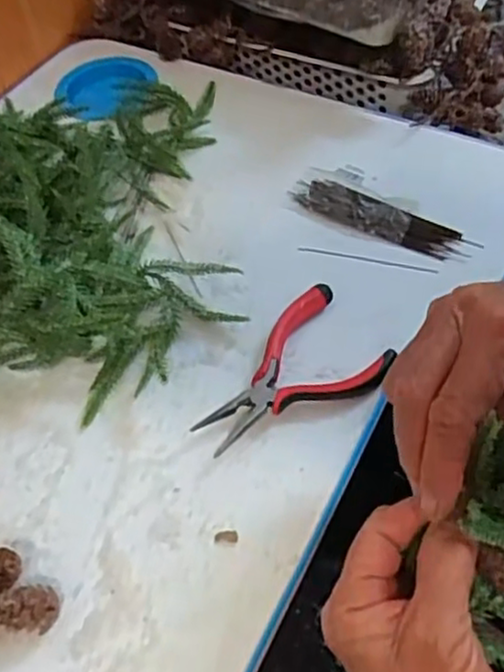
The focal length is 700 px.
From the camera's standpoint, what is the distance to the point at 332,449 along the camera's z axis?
1.372 ft

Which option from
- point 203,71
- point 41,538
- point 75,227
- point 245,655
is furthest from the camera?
point 203,71

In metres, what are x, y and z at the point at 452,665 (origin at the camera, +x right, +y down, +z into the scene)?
(0.079, 0.128, 0.283)

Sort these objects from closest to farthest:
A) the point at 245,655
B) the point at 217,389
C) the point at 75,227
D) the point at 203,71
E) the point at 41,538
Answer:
the point at 245,655 → the point at 41,538 → the point at 217,389 → the point at 75,227 → the point at 203,71

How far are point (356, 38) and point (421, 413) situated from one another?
0.375 metres

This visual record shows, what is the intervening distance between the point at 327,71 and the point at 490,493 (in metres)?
0.437

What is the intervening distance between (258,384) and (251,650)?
0.144 metres

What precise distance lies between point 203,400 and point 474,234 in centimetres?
22.8

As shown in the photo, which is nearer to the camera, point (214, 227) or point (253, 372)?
point (253, 372)

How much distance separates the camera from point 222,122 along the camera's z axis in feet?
1.927

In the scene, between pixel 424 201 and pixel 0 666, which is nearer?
pixel 0 666

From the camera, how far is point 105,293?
45.6 cm

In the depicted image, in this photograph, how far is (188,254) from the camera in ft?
1.681

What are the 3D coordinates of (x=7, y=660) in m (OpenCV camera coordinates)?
(-0.120, 0.159, 0.371)

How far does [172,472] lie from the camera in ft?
1.372

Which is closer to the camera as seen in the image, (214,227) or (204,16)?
(214,227)

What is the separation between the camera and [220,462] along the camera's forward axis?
0.418 meters

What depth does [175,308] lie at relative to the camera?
18.48 inches

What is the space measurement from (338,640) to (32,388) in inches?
9.92

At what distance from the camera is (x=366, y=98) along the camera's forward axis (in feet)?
2.059

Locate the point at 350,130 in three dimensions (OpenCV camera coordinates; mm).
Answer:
(83, -173, 567)

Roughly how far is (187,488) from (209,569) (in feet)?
0.156

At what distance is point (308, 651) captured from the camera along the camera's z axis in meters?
0.458
